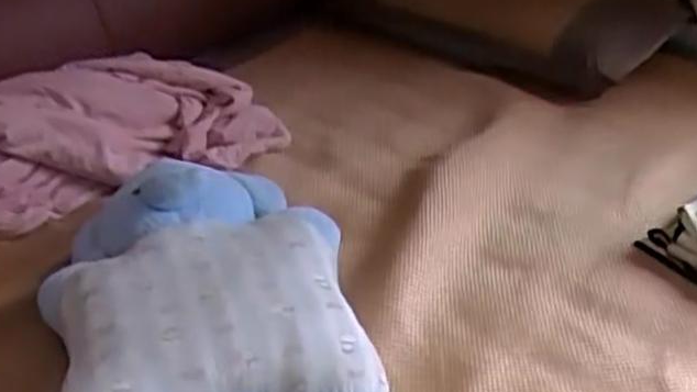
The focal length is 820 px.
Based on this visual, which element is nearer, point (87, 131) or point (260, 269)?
point (260, 269)

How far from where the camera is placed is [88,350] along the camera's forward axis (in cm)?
94.1

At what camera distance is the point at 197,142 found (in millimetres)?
1382

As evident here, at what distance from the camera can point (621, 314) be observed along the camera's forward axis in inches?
43.18

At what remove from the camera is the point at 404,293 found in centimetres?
110.9

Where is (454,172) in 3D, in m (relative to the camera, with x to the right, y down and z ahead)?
(0.161, -0.035, 1.242)

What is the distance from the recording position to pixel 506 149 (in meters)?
1.313

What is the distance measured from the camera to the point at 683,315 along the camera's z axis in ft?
3.495

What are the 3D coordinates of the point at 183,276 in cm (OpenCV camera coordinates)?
(-20.4, 9.9, 102.3)

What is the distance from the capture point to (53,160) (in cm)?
126.7

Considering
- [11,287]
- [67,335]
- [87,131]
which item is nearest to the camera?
[67,335]

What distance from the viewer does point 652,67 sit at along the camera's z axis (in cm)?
157.9

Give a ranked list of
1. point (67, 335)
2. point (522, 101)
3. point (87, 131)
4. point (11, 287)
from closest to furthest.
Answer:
point (67, 335) → point (11, 287) → point (87, 131) → point (522, 101)

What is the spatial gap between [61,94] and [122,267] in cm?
41.2

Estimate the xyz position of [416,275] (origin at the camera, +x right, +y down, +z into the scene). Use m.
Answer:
(0.094, 0.109, 1.129)

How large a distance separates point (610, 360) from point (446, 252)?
0.844ft

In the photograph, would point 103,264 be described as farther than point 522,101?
No

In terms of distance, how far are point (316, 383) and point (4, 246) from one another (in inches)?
22.53

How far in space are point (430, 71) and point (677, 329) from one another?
716 millimetres

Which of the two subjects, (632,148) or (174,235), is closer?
(174,235)

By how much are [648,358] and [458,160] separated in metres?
0.411

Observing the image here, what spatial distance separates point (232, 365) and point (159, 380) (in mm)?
79

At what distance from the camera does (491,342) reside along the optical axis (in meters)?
1.064
